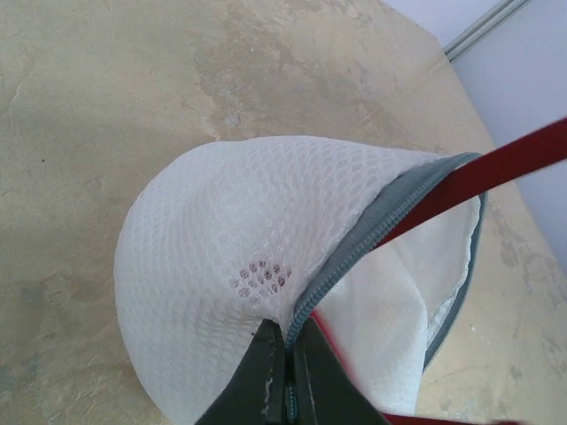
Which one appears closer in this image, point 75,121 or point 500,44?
point 75,121

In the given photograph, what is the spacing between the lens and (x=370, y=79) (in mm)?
452

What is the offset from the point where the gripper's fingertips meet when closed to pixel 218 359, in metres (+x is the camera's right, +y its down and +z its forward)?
(-0.023, 0.013, 0.016)

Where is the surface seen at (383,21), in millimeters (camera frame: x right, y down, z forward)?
(168, -328, 586)

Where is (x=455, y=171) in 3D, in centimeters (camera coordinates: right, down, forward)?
(4.5, -1.1, 9.1)

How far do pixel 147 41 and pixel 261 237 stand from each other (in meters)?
0.21

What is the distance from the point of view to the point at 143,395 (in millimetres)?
154

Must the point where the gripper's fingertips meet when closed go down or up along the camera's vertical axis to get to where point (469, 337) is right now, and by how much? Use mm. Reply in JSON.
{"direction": "down", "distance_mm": 86}

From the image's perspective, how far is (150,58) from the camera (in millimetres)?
242

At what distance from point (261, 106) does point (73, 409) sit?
0.24 meters

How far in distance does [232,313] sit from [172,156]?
0.475ft

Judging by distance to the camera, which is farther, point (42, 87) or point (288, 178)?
point (42, 87)

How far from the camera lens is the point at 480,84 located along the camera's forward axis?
29.74 inches

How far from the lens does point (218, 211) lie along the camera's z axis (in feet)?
0.39

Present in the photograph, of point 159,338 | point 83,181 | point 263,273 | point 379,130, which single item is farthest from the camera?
point 379,130

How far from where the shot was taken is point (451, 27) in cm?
74.7

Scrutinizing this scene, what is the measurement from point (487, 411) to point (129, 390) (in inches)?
11.81

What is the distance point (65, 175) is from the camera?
175mm

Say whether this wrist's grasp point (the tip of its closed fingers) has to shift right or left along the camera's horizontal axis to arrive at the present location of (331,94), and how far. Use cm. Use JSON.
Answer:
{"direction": "right", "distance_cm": 4.9}

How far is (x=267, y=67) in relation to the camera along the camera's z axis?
0.32 m

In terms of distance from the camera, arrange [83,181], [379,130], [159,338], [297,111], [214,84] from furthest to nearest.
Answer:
[379,130] → [297,111] → [214,84] → [83,181] → [159,338]

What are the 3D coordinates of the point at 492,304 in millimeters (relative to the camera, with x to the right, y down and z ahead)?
(233, 102, 386)

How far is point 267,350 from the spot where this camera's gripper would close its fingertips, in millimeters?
25

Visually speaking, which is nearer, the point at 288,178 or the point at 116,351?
the point at 288,178

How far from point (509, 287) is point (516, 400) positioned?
0.15 metres

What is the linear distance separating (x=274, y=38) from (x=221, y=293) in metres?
0.32

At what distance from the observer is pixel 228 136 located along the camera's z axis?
0.25 metres
